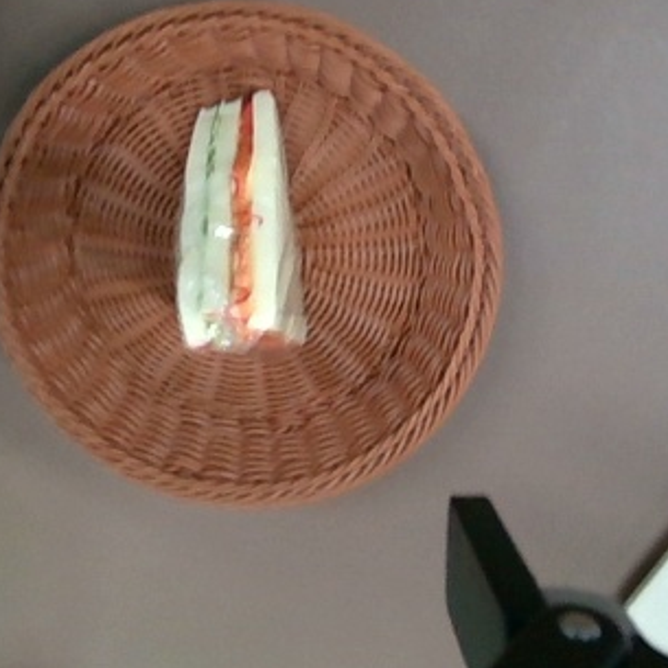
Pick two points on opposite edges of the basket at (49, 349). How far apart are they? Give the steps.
Actual size ~ 28.9 cm
Edge pixels: (240, 1), (240, 504)
Size in pixels = 504 - 1 = 503 px
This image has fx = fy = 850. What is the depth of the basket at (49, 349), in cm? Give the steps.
Depth = focal length * actual size / size in pixels = 850 * 28.9 / 503 = 48.8 cm
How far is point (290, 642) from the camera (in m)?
0.586
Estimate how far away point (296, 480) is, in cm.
49.9
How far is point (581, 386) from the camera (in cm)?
53.3
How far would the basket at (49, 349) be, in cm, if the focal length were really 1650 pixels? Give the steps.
Depth = focal length * actual size / size in pixels = 1650 * 28.9 / 503 = 94.8 cm
